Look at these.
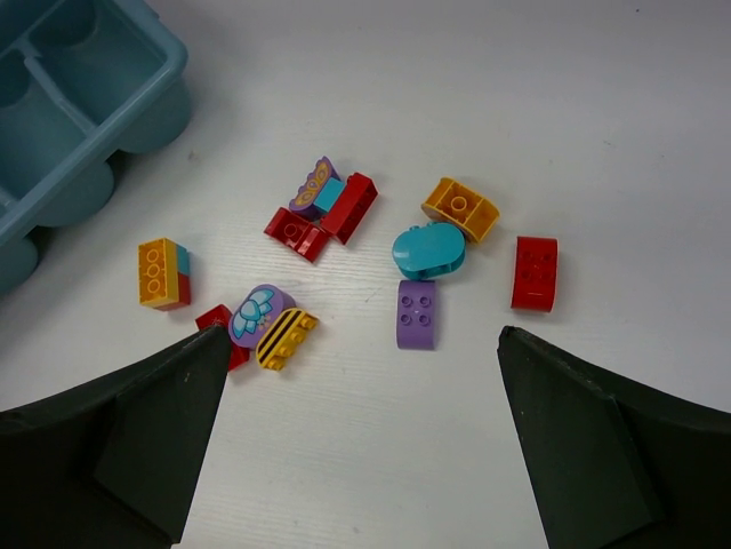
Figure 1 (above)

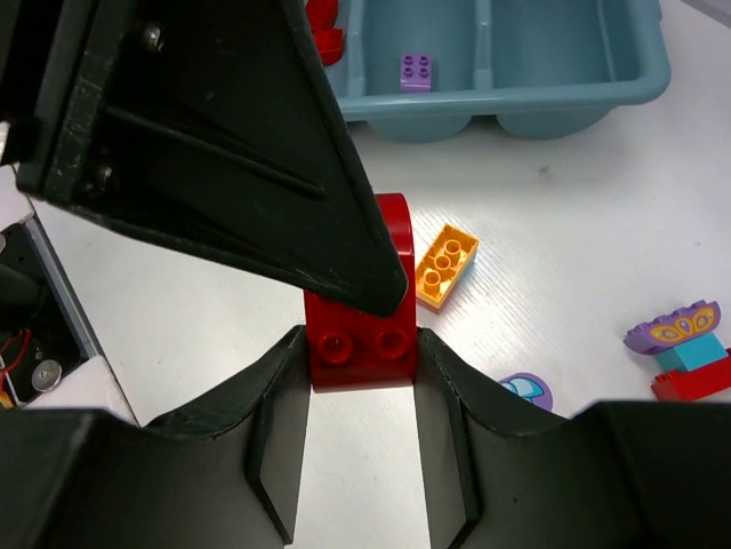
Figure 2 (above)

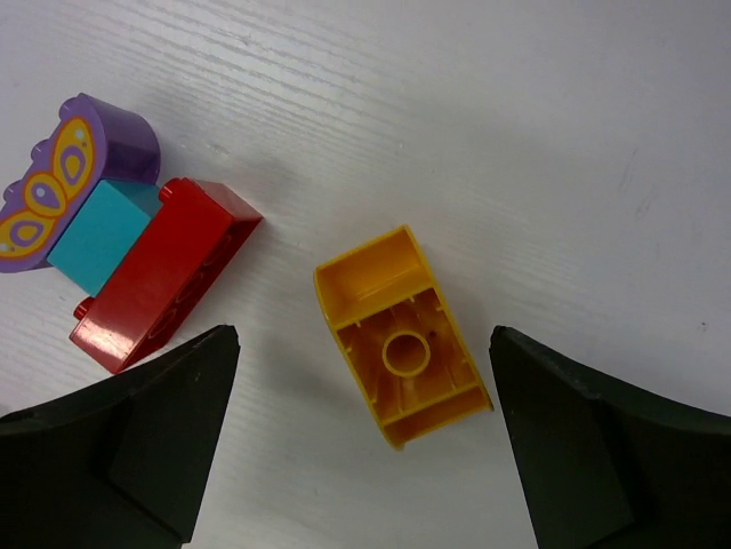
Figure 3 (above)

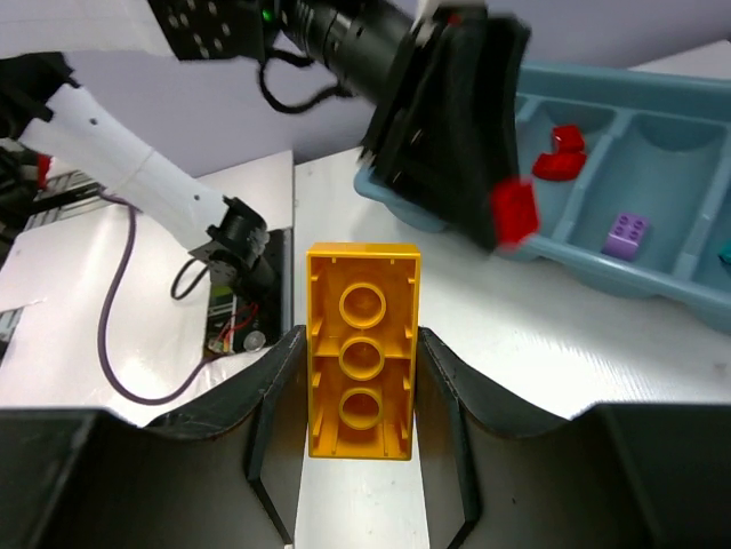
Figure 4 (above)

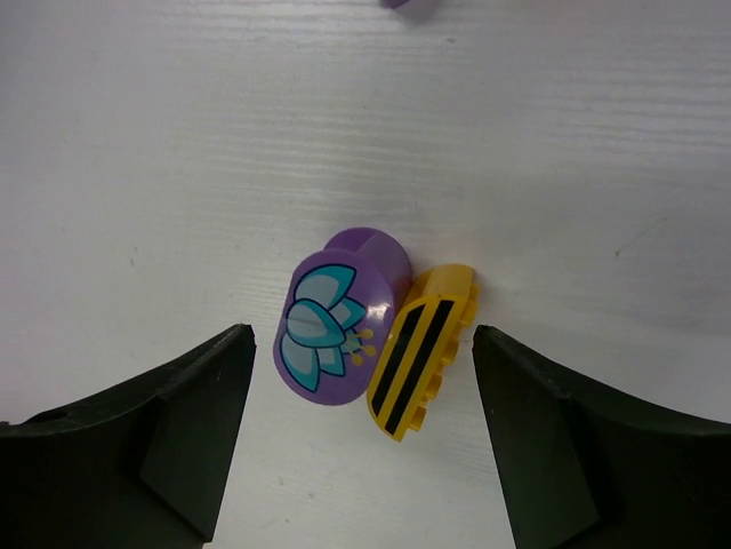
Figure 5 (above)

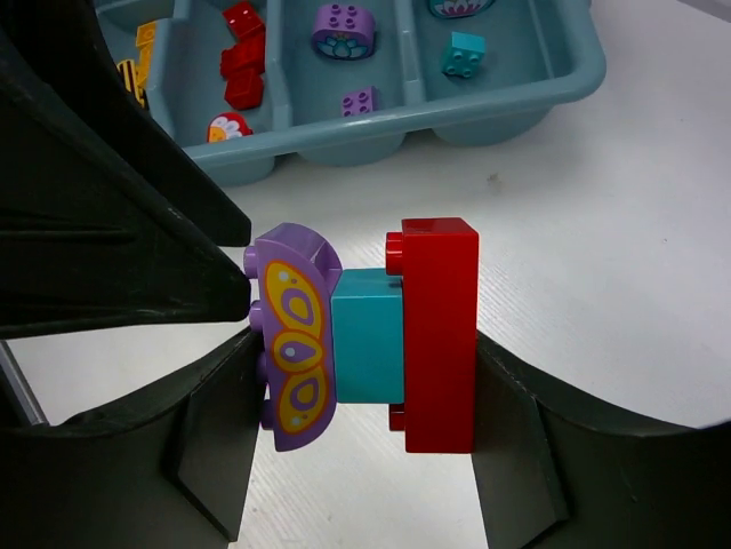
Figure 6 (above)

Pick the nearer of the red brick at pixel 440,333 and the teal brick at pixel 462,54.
The red brick is closest.

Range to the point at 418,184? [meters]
It's about 0.411 m away.

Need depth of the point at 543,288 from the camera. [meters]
0.355 m.

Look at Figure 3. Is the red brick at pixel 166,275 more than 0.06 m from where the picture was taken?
Yes.

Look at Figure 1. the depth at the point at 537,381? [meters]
Depth: 0.114 m.

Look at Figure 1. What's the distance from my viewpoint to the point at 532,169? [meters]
Somewhere near 0.419 m.

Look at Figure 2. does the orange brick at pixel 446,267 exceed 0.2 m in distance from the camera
Yes.

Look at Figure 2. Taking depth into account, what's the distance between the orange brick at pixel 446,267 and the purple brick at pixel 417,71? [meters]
0.219 m or so.

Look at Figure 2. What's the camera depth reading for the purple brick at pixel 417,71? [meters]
0.461 m or so.

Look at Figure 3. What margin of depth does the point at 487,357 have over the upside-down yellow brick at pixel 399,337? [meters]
0.035 m.

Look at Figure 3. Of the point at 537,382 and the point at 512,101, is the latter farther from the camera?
Yes.

